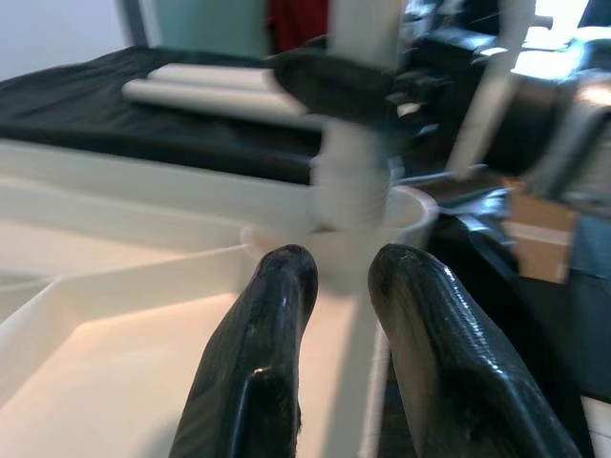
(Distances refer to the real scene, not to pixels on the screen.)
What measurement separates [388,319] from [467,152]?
0.110 m

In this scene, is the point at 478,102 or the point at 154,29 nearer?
the point at 478,102

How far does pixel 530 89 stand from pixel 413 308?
13.5 cm

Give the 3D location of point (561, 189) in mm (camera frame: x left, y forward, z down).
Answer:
(-112, 173, -19)

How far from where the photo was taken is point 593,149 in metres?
0.160

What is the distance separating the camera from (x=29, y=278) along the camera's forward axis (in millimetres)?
201

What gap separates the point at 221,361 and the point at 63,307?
0.173 m

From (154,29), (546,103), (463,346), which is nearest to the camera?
(463,346)

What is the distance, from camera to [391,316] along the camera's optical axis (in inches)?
3.43

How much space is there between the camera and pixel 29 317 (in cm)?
17.6

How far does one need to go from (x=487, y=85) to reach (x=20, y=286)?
23.5 cm

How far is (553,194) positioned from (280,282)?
155mm

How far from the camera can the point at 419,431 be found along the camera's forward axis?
7.0cm

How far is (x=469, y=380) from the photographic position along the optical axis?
0.058 m

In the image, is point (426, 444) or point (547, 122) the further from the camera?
point (547, 122)

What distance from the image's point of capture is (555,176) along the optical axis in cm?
17.2

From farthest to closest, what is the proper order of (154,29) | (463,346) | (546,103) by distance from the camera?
(154,29) > (546,103) > (463,346)

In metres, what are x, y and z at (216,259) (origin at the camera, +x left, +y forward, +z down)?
(0.052, 0.213, 0.016)

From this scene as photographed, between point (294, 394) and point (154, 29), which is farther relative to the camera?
point (154, 29)

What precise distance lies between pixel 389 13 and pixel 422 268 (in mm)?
133

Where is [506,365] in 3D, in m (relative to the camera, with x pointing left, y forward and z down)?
(-0.029, 0.058, 0.020)

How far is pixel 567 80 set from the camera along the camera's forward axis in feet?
0.527

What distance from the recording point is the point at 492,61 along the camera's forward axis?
15.7cm
